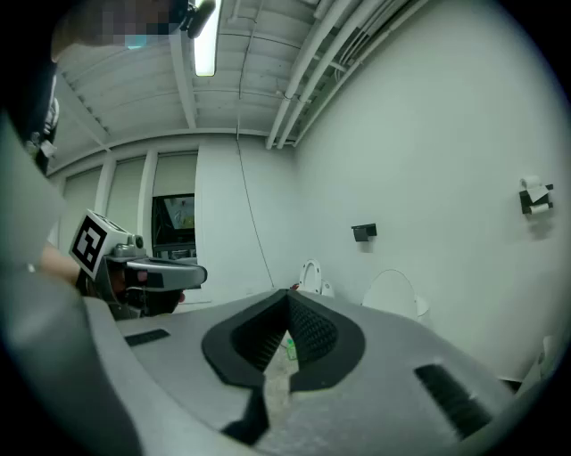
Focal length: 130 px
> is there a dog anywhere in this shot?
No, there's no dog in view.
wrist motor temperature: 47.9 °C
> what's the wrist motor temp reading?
The wrist motor temperature reads 47.9 °C.
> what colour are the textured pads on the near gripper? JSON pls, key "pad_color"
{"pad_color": "black"}
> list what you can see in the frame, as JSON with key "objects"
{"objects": ["gripper", "second handheld device with a black-and-white marker", "toilet", "toilet paper roll", "wall", "window", "ceiling light", "ceiling pipes"]}
> What's the range from the camera to the lid at pixel [393, 289], in feet?
1.9 ft
